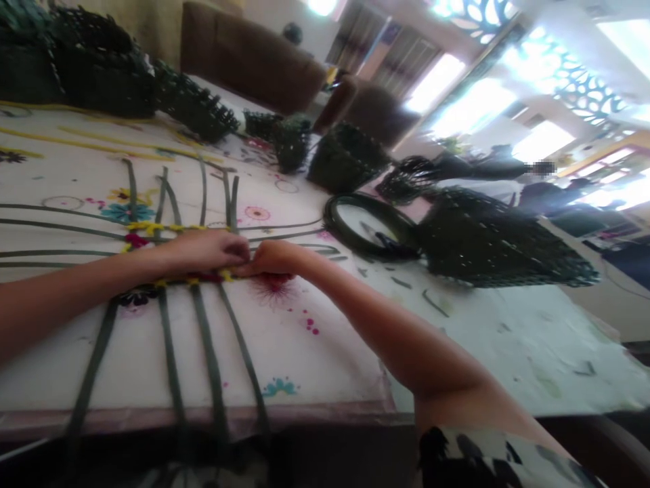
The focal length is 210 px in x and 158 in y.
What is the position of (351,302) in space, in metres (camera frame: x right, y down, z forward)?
(0.027, 0.084, 0.231)

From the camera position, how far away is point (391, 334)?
21.7 cm

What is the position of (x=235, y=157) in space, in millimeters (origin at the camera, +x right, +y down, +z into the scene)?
(-241, -305, 542)

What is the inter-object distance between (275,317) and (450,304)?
1.308 ft

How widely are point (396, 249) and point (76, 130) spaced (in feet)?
2.36

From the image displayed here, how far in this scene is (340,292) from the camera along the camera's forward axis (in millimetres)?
233

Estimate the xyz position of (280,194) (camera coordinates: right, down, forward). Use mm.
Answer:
(-109, -155, 499)

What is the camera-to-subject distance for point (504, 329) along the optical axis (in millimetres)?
523

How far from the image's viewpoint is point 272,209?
0.44m

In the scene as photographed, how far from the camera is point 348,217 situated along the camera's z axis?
57.6 cm

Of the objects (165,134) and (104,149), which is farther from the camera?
(165,134)

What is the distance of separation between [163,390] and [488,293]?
0.74m

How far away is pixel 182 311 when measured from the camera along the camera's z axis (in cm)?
22.4

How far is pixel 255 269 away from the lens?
28.4 cm

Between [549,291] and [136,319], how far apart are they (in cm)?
120.5

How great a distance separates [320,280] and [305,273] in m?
0.02

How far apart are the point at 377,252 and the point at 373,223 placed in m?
0.14

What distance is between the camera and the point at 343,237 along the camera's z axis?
18.65 inches

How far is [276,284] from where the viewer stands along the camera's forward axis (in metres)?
0.30
